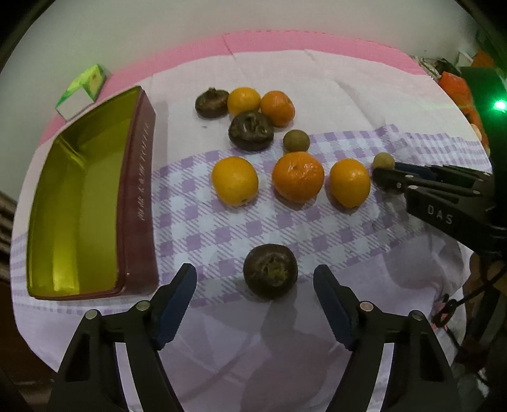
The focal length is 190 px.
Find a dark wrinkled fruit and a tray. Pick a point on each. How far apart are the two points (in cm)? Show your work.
Dark wrinkled fruit: at (270, 266), depth ≈ 13.3 cm
Tray: at (90, 229), depth ≈ 16.4 cm
Difference in the image plane ≈ 19.9 cm
Depth difference = 16.4 - 13.3 = 3.1 cm
Total distance = √(difference in the image plane² + depth difference²) = √(19.9² + 3.1²) = 20.1 cm
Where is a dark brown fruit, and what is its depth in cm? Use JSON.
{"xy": [212, 103], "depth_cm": 20.0}
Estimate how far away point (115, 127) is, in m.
0.218
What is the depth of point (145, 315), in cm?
6.5
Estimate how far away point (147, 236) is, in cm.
15.1
